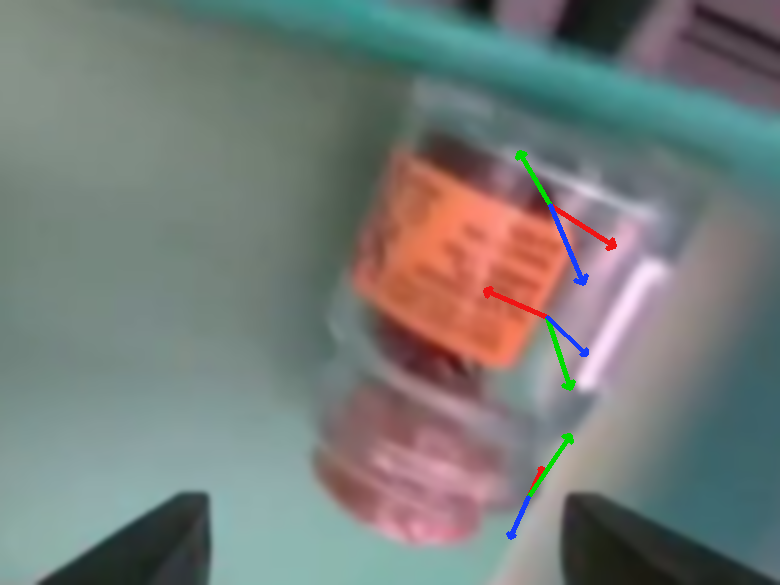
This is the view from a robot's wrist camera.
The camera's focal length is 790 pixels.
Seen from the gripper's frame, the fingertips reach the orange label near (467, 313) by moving 9 mm right, 30 mm up and 1 mm back.
